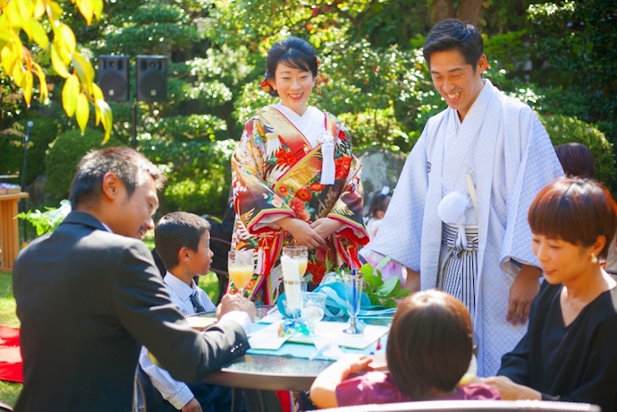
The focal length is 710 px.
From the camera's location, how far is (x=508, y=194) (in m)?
2.69

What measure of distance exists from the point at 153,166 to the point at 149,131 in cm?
983

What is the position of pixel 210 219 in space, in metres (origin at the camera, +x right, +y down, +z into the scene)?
(-0.96, 0.14, 6.96)

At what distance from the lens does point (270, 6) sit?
313 inches

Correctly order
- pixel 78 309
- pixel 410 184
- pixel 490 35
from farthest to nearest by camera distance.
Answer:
pixel 490 35 → pixel 410 184 → pixel 78 309

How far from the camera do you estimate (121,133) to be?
1206 cm

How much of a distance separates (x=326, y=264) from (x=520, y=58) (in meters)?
8.29

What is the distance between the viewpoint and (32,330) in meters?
1.90

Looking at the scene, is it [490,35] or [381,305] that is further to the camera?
[490,35]

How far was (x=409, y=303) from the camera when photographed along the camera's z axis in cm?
173

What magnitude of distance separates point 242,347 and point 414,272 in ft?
3.59

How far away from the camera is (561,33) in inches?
396

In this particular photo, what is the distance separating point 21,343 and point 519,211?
174 centimetres

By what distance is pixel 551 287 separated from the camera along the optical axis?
2.22 metres

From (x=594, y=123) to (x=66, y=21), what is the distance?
8402 millimetres

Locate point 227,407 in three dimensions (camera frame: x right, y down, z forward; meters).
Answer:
(-0.35, 0.88, 3.10)

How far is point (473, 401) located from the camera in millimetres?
1413

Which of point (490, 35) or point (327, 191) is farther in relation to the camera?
point (490, 35)

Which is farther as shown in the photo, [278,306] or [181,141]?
[181,141]

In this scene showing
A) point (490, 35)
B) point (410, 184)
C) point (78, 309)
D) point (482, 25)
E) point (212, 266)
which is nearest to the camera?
point (78, 309)

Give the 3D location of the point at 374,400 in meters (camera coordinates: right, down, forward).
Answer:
(0.17, 0.49, 1.78)

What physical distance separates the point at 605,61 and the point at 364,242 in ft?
24.1

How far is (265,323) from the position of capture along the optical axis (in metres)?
2.51
